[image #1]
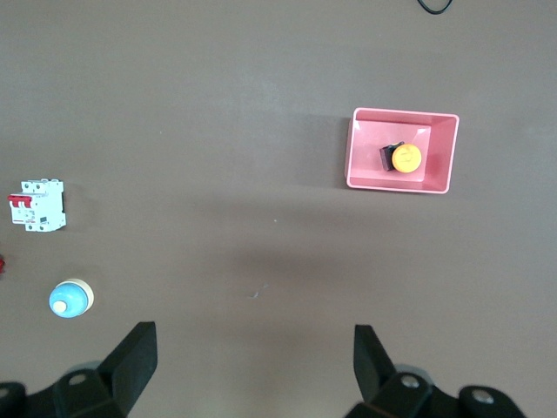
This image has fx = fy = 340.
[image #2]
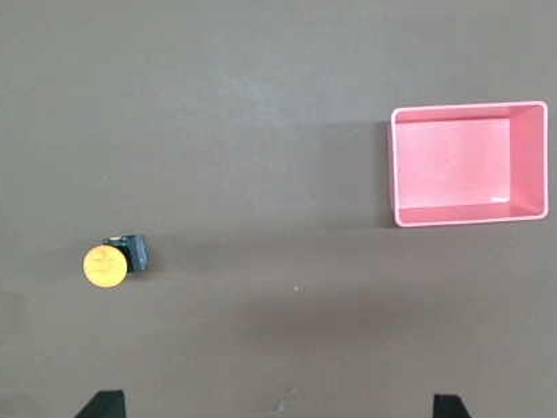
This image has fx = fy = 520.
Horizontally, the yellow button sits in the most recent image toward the left.
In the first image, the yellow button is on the right.
